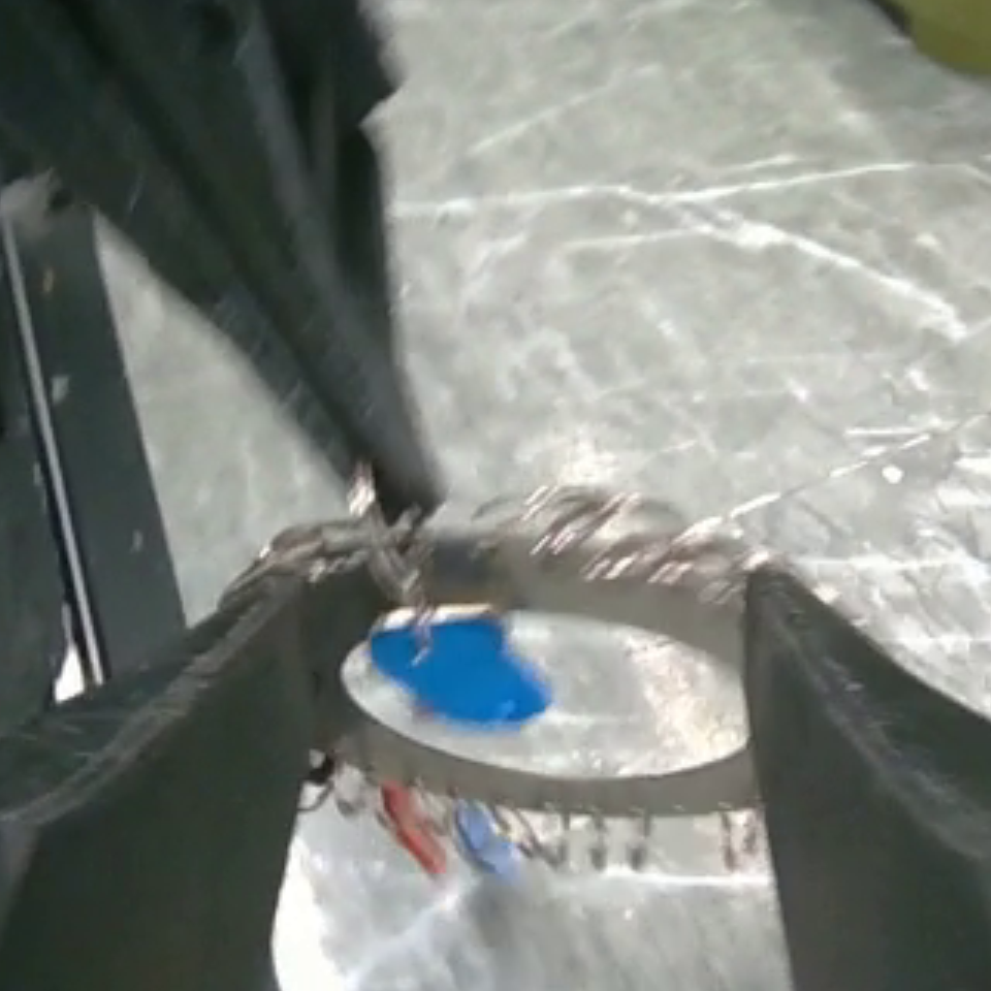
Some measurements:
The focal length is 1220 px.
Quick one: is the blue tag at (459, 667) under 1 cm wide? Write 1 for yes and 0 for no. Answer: 0
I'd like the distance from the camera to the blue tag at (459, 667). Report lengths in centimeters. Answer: Around 20.7 cm.
